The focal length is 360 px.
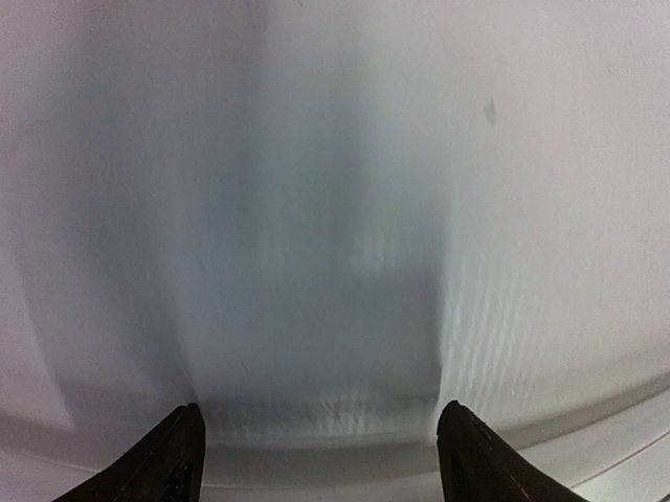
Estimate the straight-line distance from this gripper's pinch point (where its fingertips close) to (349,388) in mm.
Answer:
13

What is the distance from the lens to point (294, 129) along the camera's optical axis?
0.08m

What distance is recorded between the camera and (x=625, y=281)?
4.28 inches

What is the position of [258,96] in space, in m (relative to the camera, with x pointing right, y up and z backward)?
(-0.016, 0.036, -0.080)

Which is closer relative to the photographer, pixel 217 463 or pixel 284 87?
pixel 284 87

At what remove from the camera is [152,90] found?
76 millimetres

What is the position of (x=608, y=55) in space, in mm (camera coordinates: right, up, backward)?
(101, 68, -87)

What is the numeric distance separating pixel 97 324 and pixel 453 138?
0.11 m

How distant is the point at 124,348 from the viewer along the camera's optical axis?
0.294 feet

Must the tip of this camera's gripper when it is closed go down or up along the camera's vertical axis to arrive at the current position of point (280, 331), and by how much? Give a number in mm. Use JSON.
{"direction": "up", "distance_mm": 28}

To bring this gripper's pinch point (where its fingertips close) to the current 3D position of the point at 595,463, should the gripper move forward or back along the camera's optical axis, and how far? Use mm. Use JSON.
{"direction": "forward", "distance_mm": 45}

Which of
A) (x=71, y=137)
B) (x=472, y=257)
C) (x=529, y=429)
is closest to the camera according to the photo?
(x=71, y=137)

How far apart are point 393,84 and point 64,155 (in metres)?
0.09

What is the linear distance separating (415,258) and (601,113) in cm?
8.6

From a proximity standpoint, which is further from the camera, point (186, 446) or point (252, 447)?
point (252, 447)

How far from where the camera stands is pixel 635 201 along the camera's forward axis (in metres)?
0.10

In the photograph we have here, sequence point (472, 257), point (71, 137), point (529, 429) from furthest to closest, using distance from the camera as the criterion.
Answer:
point (529, 429), point (472, 257), point (71, 137)

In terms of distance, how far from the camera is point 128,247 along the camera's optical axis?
0.275 feet

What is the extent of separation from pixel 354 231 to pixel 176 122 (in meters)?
0.05

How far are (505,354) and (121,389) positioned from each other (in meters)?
0.12

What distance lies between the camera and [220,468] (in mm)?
104

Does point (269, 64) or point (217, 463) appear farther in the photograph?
point (217, 463)

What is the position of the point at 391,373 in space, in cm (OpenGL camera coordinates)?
(2.0, -3.9, -10.2)

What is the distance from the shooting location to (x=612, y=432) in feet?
0.44

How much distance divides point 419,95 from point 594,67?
0.07 metres

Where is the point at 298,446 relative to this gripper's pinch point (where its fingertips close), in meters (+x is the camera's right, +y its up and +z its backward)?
(-0.009, -0.014, -0.011)

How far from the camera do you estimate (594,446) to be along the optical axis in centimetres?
13.3
